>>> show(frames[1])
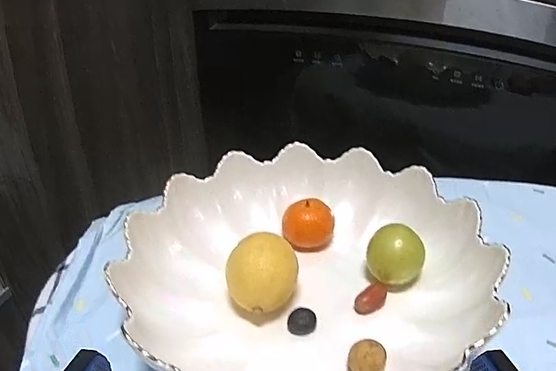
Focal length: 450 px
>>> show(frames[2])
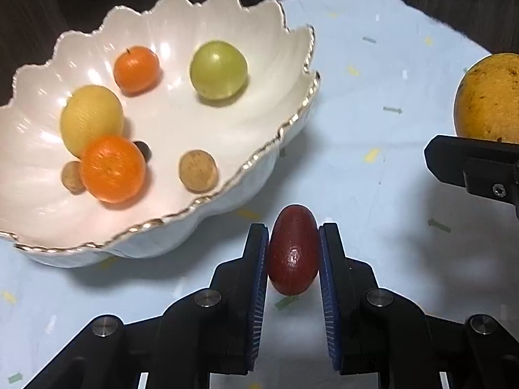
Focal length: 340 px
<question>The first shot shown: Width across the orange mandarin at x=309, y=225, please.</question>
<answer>About 1.8 inches.</answer>
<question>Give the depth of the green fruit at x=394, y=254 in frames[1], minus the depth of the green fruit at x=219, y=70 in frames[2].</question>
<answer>3.1 inches.</answer>
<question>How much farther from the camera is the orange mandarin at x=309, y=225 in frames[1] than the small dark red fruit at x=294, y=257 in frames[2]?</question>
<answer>10.7 inches.</answer>
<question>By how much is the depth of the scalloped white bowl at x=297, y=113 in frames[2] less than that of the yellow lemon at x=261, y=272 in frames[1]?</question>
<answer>5.1 inches.</answer>
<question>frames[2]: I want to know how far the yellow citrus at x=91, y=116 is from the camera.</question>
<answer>About 8.4 inches.</answer>
